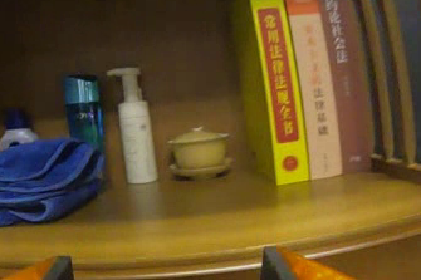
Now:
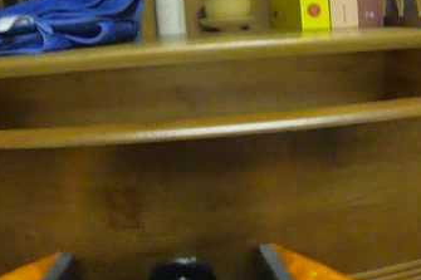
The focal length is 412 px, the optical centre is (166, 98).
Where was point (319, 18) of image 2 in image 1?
[297, 172]
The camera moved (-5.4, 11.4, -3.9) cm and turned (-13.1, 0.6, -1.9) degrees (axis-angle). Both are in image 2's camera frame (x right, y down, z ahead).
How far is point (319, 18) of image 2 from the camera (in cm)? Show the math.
Match in image 1: (297, 172)
Lens distortion: too large to triangulate
Estimated depth ~ 49.3 cm
